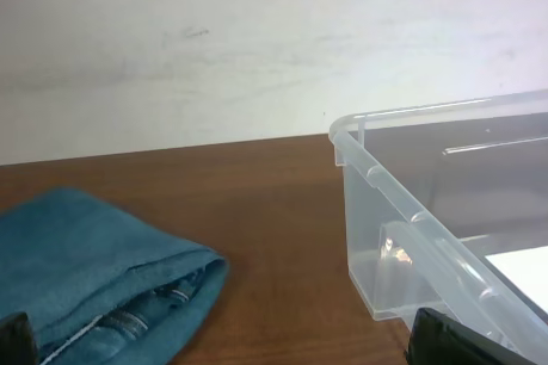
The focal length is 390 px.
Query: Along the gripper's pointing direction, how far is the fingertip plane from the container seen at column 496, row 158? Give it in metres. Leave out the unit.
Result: 0.237
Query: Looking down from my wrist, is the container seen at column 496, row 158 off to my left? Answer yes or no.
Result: no
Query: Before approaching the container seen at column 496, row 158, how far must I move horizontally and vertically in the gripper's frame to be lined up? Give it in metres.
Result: 0.229 to the right; 0.044 down
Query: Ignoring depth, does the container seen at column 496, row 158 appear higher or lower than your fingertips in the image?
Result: higher
